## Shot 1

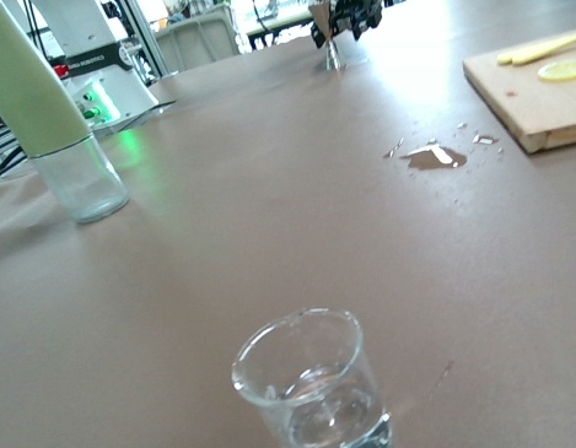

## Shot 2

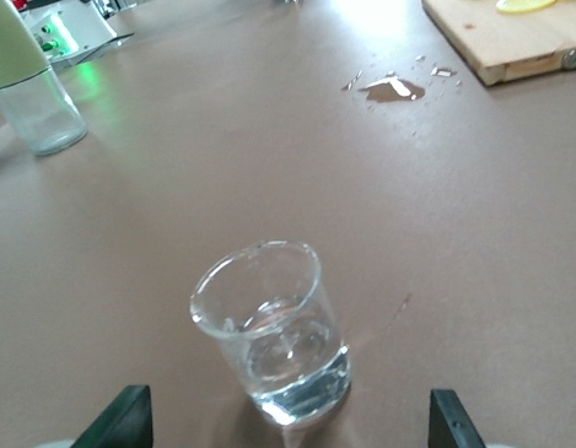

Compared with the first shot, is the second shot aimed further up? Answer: no
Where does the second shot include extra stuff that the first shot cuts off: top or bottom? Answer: bottom
